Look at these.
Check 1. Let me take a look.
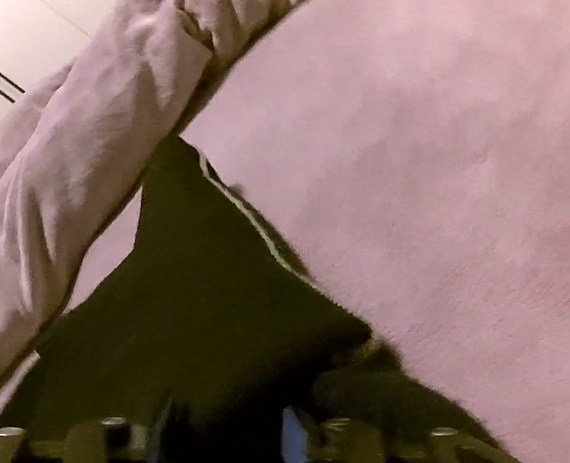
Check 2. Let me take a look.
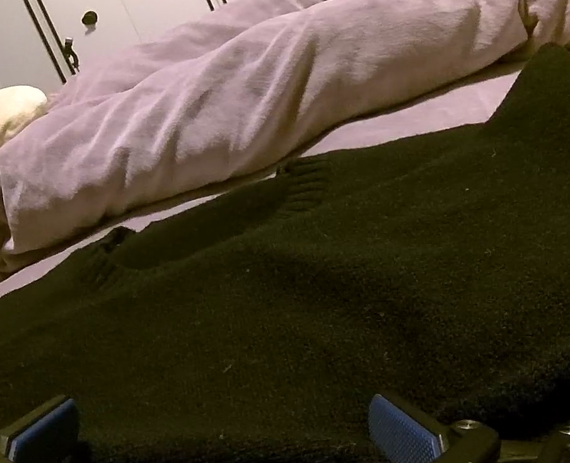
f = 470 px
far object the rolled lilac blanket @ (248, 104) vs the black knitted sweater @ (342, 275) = rolled lilac blanket
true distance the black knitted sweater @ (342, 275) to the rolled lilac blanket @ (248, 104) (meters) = 0.31
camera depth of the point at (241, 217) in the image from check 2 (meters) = 0.30
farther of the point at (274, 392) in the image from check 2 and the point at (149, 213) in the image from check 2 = point at (149, 213) in the image from check 2
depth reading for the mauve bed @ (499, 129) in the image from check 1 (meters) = 0.17
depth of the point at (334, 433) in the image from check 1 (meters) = 0.09
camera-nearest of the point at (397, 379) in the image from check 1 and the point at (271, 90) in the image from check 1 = point at (397, 379) in the image from check 1
